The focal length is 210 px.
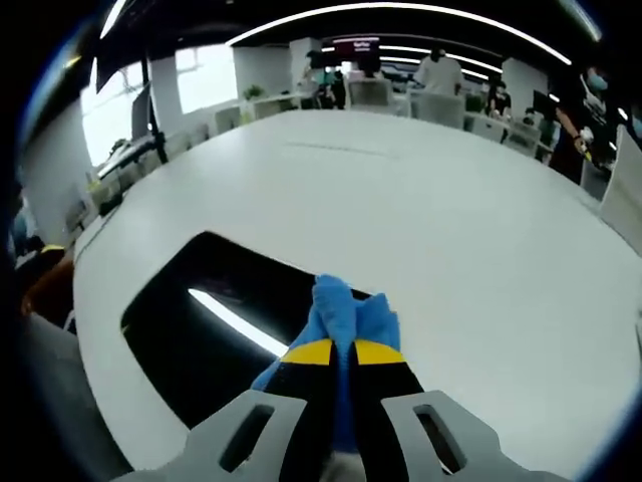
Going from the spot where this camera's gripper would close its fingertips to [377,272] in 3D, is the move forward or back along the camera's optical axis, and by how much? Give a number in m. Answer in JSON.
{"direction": "forward", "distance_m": 0.048}

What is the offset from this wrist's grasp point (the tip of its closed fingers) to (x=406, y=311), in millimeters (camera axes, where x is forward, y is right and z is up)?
(19, 45, 6)

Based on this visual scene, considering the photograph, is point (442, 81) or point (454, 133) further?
point (442, 81)

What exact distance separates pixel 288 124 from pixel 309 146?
1.125ft

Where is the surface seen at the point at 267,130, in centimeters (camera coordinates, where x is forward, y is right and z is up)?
(63.4, -22.4, 40.0)

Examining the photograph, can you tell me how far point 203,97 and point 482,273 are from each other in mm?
5656

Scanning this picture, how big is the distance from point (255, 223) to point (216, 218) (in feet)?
0.215

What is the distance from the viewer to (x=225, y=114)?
340.4cm

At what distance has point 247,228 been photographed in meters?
0.228

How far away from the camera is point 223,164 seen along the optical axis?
0.407 m

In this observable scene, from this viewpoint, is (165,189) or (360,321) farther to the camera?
(165,189)

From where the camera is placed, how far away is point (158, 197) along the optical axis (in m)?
0.329

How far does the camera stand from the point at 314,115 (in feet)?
2.564

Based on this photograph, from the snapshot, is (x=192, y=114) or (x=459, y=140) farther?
(x=192, y=114)

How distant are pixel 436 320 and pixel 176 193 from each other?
1.510 ft

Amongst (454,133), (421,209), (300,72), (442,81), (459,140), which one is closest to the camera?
(421,209)

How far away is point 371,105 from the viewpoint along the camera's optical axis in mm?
1653

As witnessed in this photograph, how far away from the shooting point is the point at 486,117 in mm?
1694

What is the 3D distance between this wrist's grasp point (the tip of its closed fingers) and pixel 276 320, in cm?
5.2

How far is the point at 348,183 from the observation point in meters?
0.294

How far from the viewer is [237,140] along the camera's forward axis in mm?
572

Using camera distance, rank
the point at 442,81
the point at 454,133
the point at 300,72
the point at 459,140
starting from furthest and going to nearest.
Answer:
the point at 300,72 → the point at 442,81 → the point at 454,133 → the point at 459,140

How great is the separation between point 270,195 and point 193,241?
123mm

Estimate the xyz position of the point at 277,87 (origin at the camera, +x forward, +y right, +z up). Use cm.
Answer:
(474.0, -157.5, 455.2)

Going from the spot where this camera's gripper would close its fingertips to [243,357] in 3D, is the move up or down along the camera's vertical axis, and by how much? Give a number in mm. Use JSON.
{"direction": "down", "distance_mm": 20}

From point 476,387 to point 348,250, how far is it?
161 millimetres

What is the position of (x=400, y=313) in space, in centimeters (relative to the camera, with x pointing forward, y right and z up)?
(14.6, 5.1, -5.1)
